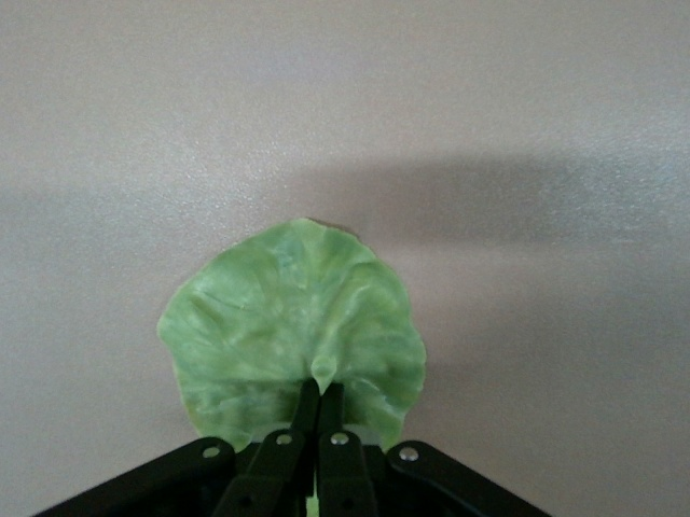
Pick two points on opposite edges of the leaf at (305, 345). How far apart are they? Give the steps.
Real size ~ 9.3 cm
Endpoints: (182, 391), (409, 308)
Size in pixels = sqrt((409 - 182)**2 + (391 - 308)**2) = 242 px
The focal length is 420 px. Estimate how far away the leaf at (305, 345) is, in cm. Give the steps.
Depth = focal length * real size / size in pixels = 420 * 9.3 / 242 = 16.1 cm
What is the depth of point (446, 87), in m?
0.14
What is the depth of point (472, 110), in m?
0.15
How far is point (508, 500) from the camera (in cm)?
9.2
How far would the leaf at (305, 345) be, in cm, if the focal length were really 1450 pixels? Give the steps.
Depth = focal length * real size / size in pixels = 1450 * 9.3 / 242 = 55.7 cm
